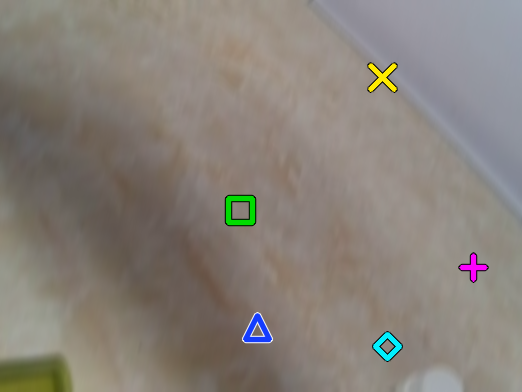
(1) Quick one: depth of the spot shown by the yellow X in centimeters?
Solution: 54.9 centimetres
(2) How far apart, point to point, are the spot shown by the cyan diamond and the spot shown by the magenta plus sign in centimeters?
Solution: 13.1 centimetres
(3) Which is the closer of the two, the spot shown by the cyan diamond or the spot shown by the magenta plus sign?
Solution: The spot shown by the cyan diamond
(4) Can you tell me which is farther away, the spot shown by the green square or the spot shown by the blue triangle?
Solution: The spot shown by the green square
